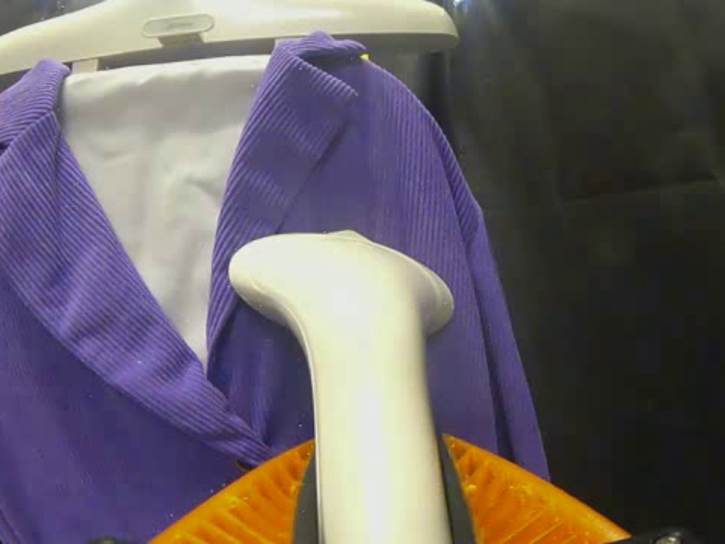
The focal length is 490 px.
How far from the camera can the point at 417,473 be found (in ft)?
0.352

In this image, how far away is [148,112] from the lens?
0.256 metres

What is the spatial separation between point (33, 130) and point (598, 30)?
74.9cm

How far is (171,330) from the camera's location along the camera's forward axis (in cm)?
23.6

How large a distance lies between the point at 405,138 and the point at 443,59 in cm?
85.9

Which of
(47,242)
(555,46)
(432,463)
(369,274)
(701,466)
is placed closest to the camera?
(432,463)

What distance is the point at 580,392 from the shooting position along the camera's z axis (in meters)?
0.753

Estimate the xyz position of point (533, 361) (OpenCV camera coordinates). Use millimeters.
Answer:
(315, 197, 871)

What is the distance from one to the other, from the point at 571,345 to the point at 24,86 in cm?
82.3

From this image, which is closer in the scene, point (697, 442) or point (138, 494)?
point (138, 494)

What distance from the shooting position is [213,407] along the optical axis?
22.2cm

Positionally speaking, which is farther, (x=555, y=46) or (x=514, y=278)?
(x=514, y=278)

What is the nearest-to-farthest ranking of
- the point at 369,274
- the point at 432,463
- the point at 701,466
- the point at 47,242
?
1. the point at 432,463
2. the point at 369,274
3. the point at 47,242
4. the point at 701,466

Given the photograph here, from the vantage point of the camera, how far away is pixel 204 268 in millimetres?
252

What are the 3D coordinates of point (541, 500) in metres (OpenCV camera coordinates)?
(0.038, 0.058, 0.092)

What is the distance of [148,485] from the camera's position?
232 millimetres

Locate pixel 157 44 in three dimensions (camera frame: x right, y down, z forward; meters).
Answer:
(-0.136, -0.165, 0.270)

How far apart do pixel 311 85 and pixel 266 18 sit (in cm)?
9.6

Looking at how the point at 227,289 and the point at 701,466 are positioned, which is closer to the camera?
the point at 227,289

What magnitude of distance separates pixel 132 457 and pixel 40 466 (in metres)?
0.066

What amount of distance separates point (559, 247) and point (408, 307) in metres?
0.697

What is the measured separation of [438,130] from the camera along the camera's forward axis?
289 millimetres

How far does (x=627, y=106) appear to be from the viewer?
1.950 ft
